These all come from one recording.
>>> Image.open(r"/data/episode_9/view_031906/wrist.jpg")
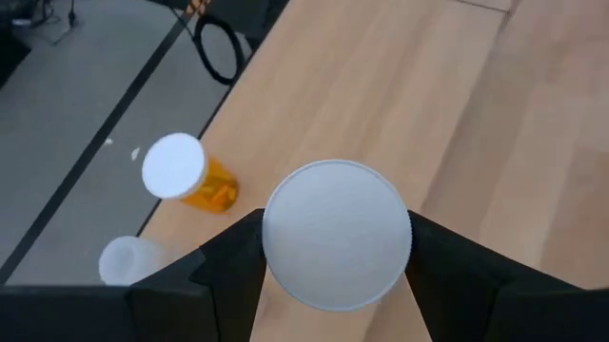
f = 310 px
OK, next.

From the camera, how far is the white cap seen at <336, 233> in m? 0.088 m
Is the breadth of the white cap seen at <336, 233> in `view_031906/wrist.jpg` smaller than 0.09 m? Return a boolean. true
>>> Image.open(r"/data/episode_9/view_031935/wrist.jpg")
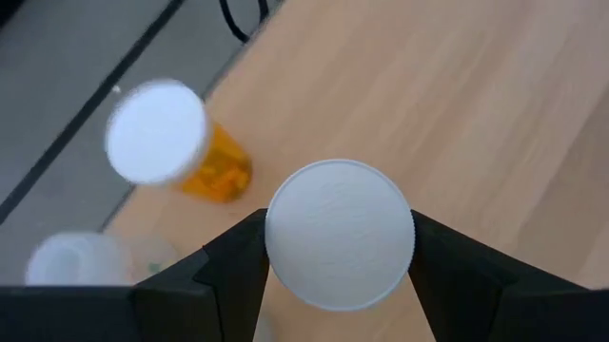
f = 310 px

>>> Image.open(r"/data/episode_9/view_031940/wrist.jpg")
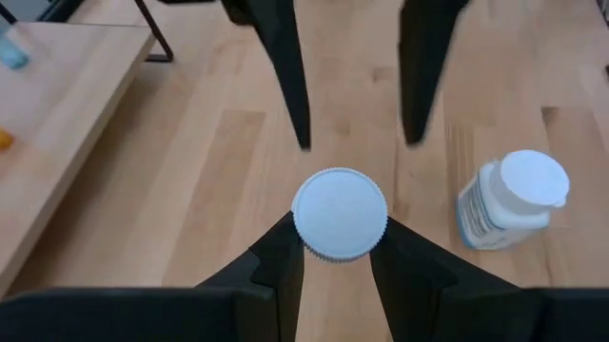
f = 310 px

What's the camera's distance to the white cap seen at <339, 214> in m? 0.083 m
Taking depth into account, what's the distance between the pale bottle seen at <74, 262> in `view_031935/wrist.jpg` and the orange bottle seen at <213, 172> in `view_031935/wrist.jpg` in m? 0.064 m
